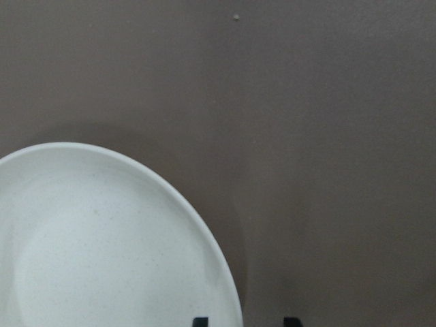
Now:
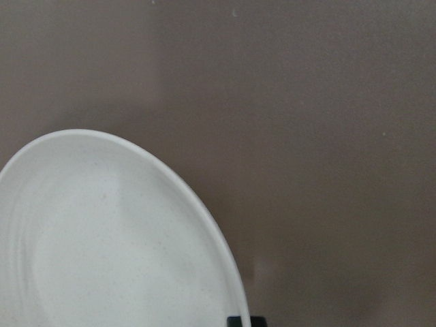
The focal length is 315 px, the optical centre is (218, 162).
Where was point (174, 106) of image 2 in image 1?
out of view
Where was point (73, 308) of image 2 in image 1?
out of view
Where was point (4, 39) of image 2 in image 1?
out of view
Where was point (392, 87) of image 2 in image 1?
out of view
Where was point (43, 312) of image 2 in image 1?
out of view
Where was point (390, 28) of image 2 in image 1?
out of view
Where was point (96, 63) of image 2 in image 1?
out of view
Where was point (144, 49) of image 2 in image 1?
out of view
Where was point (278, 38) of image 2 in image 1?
out of view
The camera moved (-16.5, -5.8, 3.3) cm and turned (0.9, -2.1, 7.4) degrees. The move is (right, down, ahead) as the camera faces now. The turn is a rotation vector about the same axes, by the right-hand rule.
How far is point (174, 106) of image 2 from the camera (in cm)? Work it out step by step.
In image 1: out of view, so can't triangulate
Depth ≈ 19.1 cm
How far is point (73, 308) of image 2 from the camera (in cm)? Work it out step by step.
In image 1: out of view, so can't triangulate
Depth ≈ 21.8 cm
